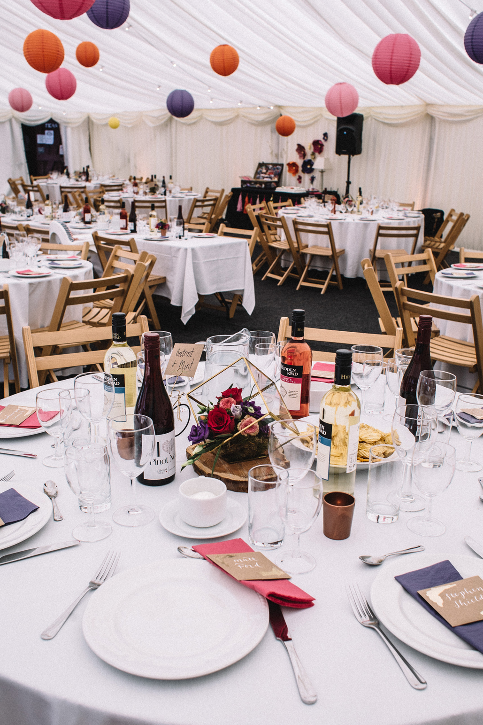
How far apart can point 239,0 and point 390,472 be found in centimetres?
806

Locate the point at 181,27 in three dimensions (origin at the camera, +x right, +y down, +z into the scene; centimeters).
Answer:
(-95, -528, 903)

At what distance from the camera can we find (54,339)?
2220 mm

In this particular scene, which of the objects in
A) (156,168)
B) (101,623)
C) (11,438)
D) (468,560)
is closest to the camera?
(101,623)

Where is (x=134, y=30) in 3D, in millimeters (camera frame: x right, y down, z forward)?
(-1773, -5492, 9484)

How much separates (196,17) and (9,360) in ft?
23.2

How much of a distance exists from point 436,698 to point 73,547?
68 centimetres

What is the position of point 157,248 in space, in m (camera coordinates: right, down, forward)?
(-0.86, -1.16, 5.79)

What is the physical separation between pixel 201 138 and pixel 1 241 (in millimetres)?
12479

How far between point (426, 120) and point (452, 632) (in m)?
13.0

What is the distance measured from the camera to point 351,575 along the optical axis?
1004mm

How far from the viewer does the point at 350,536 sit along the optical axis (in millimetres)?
1123

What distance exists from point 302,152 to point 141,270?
11.0 metres

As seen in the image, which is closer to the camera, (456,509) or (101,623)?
(101,623)

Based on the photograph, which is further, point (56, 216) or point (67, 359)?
point (56, 216)

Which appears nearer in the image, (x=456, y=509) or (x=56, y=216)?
(x=456, y=509)

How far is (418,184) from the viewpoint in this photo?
1240cm

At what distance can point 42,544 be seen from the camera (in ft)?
3.58

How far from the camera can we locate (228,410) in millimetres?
1292

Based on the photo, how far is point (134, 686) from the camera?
0.77 metres

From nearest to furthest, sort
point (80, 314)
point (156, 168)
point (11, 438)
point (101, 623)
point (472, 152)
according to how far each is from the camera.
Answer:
point (101, 623)
point (11, 438)
point (80, 314)
point (472, 152)
point (156, 168)

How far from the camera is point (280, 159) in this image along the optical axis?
47.2ft

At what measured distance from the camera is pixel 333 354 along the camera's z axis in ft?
7.33
